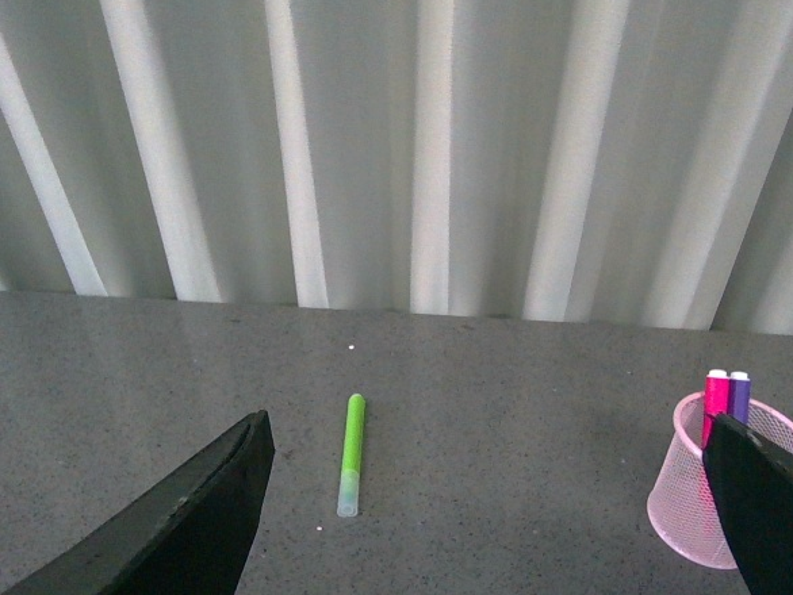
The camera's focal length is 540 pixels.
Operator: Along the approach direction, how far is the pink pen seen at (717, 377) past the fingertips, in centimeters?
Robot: roughly 22.6 centimeters
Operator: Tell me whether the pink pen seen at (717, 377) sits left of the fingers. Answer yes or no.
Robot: no
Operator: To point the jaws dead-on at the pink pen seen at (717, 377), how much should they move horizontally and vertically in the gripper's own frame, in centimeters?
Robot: 19.0 centimeters right and 15.2 centimeters down
